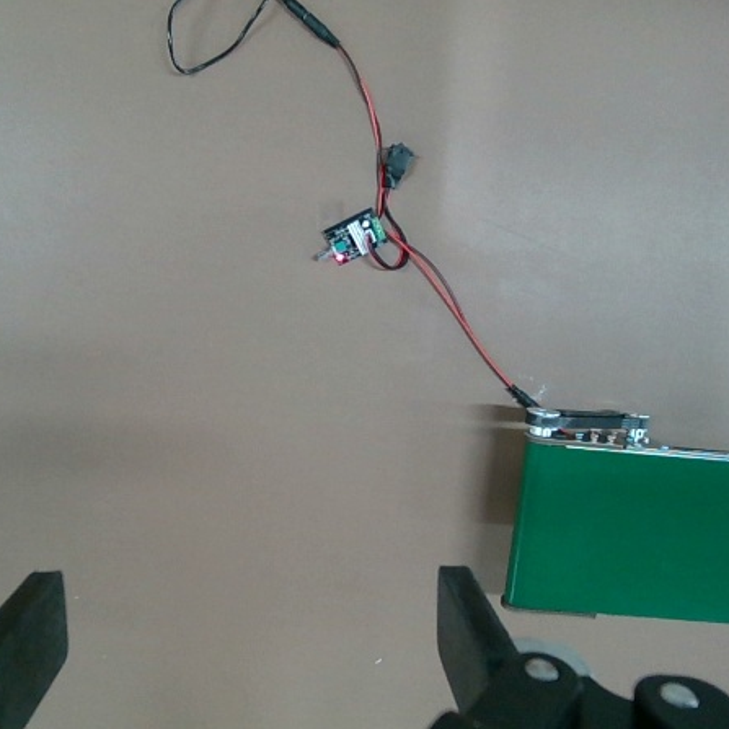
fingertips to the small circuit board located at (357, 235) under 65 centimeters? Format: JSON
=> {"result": true}
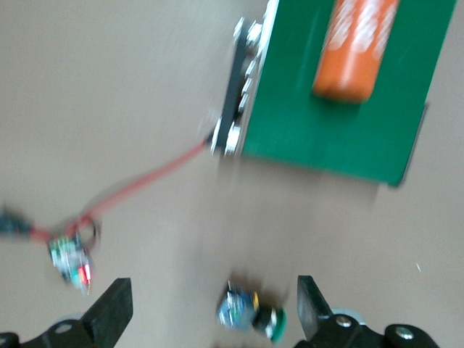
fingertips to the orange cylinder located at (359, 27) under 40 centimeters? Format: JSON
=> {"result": true}
